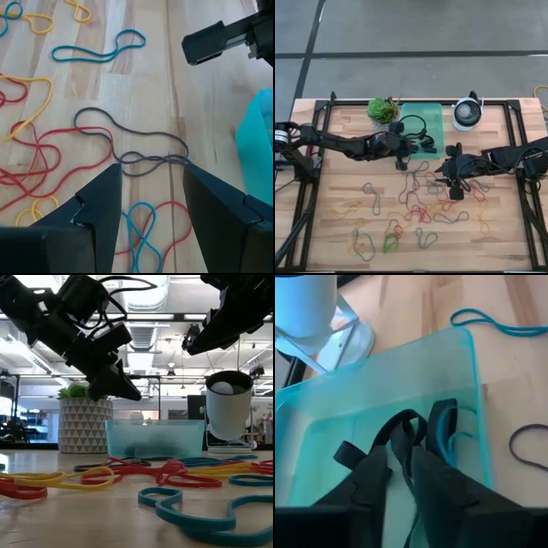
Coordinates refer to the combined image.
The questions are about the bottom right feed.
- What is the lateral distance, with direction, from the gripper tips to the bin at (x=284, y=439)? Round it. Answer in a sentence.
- The TCP must translate sideways to align with the bin at (x=284, y=439), by 13 cm to the left.
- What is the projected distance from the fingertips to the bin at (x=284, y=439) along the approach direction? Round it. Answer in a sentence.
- The fingertips would draw even with the bin at (x=284, y=439) after a forward move of 20 cm.
